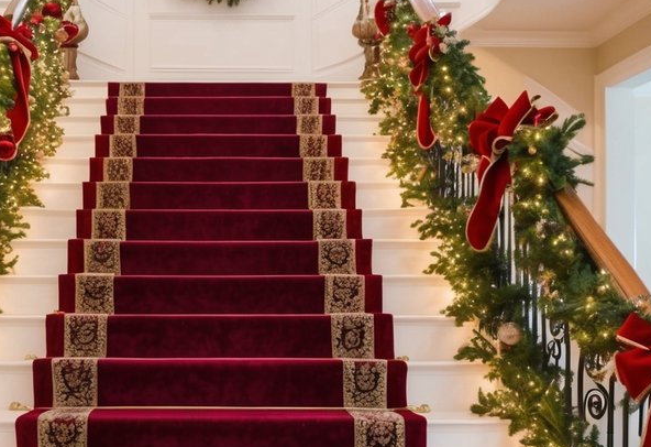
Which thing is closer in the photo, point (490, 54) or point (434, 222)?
point (434, 222)

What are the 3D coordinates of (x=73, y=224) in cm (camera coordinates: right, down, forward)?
(-134, 0, 404)

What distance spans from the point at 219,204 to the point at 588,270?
7.32 feet

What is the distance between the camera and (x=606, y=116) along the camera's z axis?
6250 mm

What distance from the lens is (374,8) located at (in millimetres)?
6612

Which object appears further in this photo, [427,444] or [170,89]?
[170,89]

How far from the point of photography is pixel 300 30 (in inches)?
293

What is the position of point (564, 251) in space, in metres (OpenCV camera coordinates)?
(0.77, 0.10, 2.69)

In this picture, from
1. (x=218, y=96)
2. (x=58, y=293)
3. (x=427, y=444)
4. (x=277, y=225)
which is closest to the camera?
(x=427, y=444)

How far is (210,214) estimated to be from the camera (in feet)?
13.3

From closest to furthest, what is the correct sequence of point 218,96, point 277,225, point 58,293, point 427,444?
point 427,444, point 58,293, point 277,225, point 218,96

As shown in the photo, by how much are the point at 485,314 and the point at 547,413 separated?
0.59 meters

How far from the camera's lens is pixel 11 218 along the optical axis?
376 cm

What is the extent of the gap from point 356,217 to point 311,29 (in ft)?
12.5

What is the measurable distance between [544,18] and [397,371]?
12.5ft

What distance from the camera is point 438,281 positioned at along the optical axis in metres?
3.64

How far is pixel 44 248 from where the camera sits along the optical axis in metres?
3.75

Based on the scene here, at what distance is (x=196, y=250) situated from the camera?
12.4 feet

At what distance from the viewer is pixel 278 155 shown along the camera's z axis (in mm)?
5052

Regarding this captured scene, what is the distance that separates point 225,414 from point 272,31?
205 inches

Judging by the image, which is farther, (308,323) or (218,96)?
(218,96)

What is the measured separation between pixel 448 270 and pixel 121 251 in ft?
5.07

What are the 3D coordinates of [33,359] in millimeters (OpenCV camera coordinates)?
(-1186, 552, 3039)
